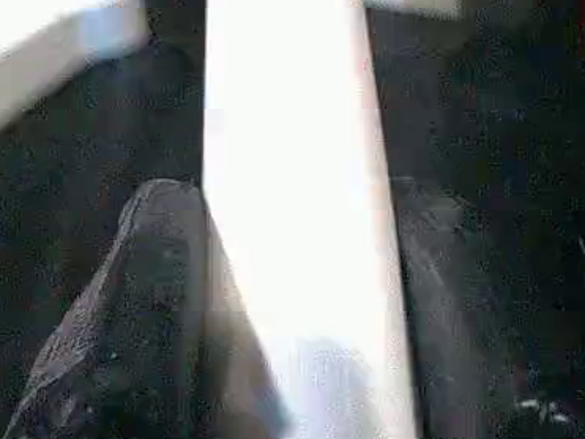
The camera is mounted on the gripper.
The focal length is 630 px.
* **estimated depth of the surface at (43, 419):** 6.5 cm
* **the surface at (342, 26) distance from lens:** 11.6 cm
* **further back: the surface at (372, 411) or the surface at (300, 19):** the surface at (300, 19)
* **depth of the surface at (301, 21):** 11.6 cm
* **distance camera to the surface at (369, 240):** 9.4 cm
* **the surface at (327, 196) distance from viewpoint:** 9.7 cm
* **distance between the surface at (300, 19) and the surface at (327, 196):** 3.9 cm
